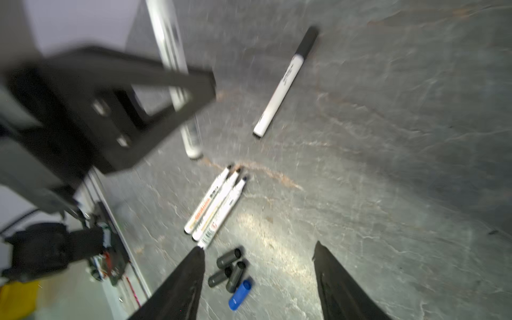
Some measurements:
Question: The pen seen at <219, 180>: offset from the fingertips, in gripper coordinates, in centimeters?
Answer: The fingertips will meet the pen seen at <219, 180> after a gripper-frame move of 5.3 cm left, 5.7 cm down and 14.8 cm forward.

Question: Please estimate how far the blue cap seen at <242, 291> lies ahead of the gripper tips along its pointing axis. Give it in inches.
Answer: 2.4 in forward.

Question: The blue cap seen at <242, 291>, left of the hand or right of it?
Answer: The blue cap seen at <242, 291>? left.

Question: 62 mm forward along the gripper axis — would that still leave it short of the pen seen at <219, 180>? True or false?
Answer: True

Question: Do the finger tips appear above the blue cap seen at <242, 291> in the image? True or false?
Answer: True.

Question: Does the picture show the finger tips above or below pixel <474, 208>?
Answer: In the picture, the finger tips are below pixel <474, 208>.

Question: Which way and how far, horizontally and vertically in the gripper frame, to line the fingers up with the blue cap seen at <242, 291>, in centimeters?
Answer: The gripper should go 1.8 cm left and 14.8 cm down.

